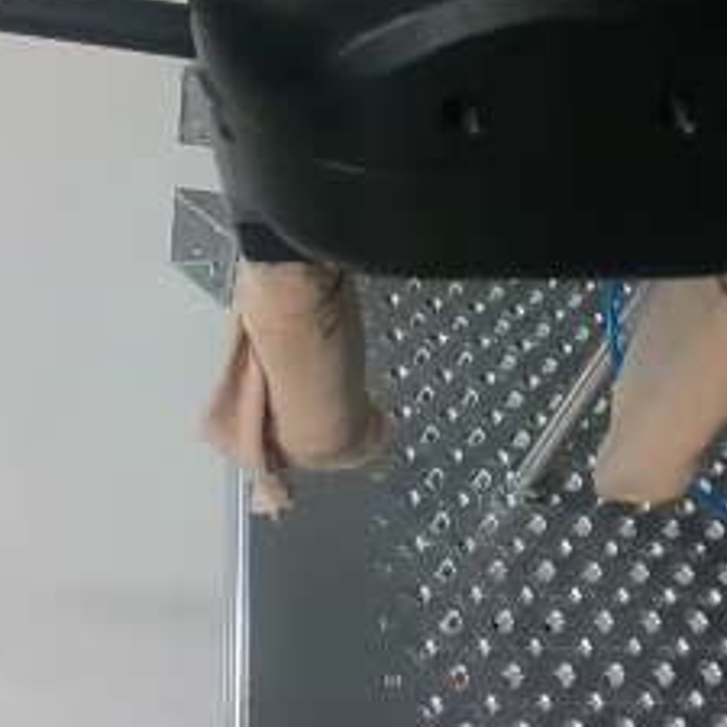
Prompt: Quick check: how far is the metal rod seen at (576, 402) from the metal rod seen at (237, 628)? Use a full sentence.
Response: The metal rod seen at (576, 402) and the metal rod seen at (237, 628) sit about 14.3 cm from each other.

